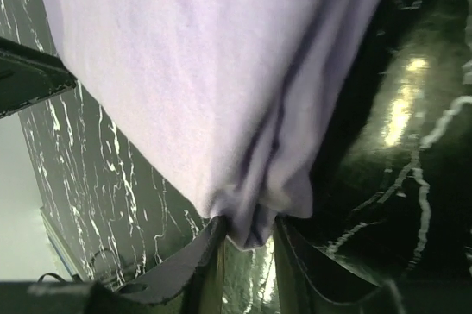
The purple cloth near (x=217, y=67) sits 3 inches from the gripper's fingertips.
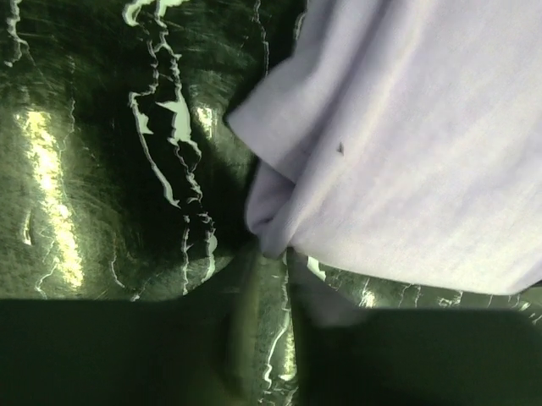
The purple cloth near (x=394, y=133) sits 3 inches from the gripper's fingertips.
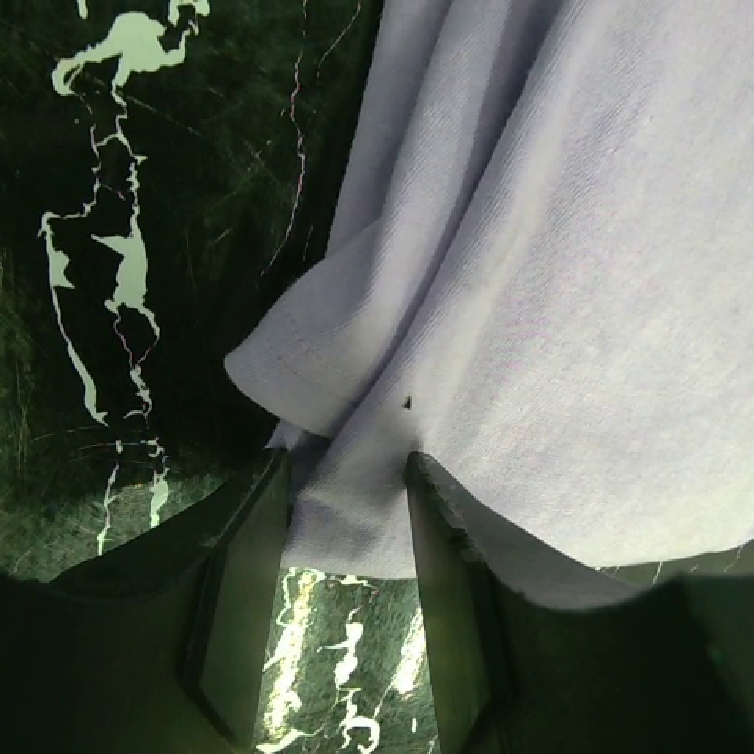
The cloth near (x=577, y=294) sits 3 inches from the gripper's fingertips.
